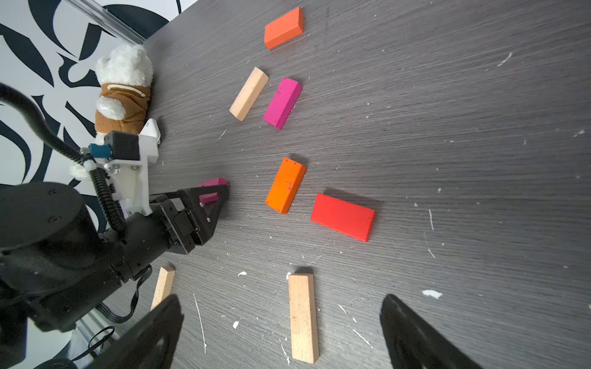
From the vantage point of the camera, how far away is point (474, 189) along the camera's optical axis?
16.7cm

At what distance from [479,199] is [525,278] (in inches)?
2.20

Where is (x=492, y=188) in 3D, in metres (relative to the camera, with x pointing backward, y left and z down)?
(-0.161, -0.163, 0.002)

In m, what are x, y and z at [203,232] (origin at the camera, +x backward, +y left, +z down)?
(-0.253, 0.100, 0.054)

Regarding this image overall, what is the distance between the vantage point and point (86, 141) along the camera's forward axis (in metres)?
0.596

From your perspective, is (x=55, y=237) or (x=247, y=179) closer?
(x=55, y=237)

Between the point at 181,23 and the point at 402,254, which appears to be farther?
the point at 181,23

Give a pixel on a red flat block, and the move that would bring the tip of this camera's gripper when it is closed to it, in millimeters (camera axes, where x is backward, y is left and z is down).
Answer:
[342, 216], offset (-111, -57, -22)

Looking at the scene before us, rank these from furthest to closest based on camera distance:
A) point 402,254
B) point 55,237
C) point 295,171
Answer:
point 295,171 → point 402,254 → point 55,237

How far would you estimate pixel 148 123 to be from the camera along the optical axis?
475 mm

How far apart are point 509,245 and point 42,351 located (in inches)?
36.74

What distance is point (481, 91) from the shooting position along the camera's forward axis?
175mm

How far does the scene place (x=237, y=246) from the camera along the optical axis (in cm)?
29.6

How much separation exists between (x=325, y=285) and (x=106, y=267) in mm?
214

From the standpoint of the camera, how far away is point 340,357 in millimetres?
199

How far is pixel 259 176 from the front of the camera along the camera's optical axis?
297 millimetres

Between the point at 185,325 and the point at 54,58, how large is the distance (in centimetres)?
81.4

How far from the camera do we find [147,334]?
65 millimetres
